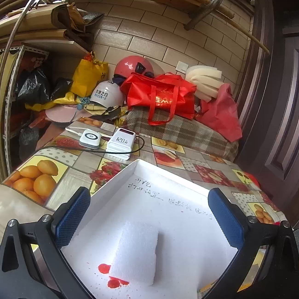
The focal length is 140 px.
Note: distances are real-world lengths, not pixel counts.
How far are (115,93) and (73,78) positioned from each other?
286mm

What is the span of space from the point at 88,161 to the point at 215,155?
0.688 meters

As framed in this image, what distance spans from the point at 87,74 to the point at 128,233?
0.800 metres

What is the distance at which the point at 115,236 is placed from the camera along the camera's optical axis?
6.65 inches

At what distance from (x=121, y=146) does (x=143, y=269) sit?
303 millimetres

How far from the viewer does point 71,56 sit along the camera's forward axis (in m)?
0.758

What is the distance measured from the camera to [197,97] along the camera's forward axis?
0.878m

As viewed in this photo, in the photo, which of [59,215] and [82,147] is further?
[82,147]

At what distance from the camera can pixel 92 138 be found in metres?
0.394

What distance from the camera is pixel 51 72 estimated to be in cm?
68.2

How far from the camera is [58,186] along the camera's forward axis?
206 millimetres

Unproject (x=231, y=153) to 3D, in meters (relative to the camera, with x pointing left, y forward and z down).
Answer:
(-0.529, 0.804, 0.023)

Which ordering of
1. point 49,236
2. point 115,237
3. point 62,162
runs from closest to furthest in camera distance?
point 49,236 < point 115,237 < point 62,162

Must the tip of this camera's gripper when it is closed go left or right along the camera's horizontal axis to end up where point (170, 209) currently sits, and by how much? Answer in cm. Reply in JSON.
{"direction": "right", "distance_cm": 4.3}

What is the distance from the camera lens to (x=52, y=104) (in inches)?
26.42

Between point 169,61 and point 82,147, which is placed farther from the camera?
point 169,61

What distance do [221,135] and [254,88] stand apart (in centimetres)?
49.6

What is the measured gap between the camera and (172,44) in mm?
858

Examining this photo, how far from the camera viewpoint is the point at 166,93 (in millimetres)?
691

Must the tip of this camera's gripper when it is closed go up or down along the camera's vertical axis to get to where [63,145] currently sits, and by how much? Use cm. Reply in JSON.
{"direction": "up", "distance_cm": 4.6}

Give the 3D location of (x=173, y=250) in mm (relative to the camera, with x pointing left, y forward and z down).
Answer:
(-37, 173, 153)

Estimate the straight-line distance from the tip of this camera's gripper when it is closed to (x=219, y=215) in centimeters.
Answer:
7.0

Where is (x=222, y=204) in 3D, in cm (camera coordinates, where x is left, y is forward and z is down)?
(-5.0, 8.3, 3.7)

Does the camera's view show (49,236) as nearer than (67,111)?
Yes

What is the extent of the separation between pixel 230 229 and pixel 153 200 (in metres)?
0.214

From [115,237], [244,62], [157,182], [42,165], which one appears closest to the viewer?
[115,237]

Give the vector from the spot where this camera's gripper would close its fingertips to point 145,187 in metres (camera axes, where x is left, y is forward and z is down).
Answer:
(0.009, 0.171, 0.045)
